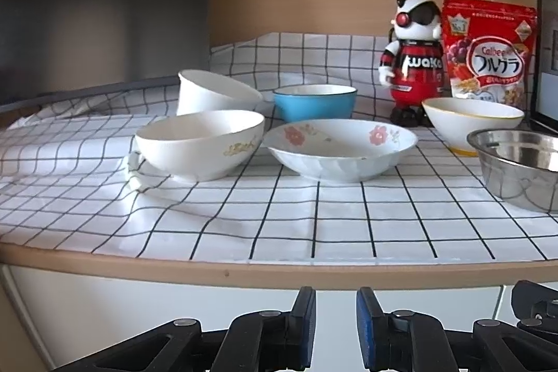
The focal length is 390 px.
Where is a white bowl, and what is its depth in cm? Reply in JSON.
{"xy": [200, 145], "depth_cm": 39.1}
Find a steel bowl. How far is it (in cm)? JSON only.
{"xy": [538, 171], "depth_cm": 34.0}
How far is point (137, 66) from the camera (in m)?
0.634
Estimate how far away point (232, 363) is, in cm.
7.4
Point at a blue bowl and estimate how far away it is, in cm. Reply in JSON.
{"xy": [304, 101], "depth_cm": 57.3}
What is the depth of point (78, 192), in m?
0.410
